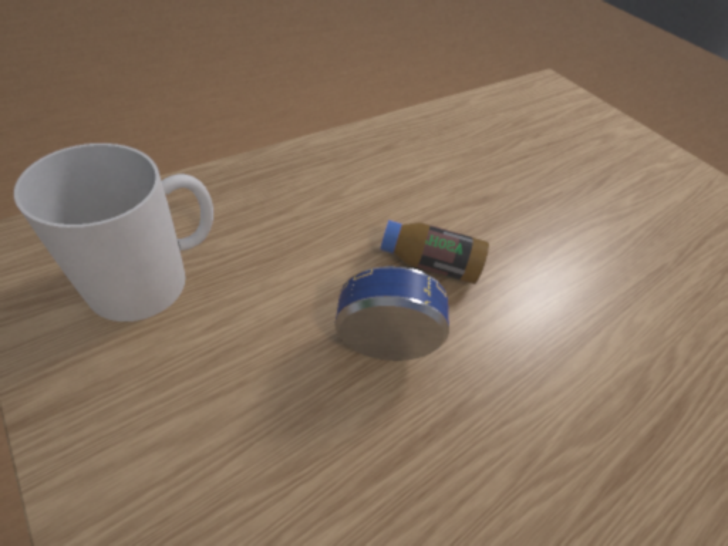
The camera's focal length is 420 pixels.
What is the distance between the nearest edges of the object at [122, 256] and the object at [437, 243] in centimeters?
approximately 15 centimeters
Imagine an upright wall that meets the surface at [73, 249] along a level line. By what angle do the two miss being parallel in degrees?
approximately 1 degree
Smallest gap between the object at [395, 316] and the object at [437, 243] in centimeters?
approximately 6 centimeters
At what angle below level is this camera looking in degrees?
approximately 51 degrees
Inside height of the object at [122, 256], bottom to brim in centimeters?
approximately 11 centimeters
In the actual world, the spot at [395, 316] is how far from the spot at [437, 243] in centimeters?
approximately 12 centimeters
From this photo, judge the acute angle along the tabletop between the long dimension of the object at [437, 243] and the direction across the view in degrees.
approximately 15 degrees
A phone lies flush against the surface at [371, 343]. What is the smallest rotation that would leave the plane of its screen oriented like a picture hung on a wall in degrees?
approximately 0 degrees
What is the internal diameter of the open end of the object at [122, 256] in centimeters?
approximately 8 centimeters
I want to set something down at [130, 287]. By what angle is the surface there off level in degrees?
approximately 88 degrees
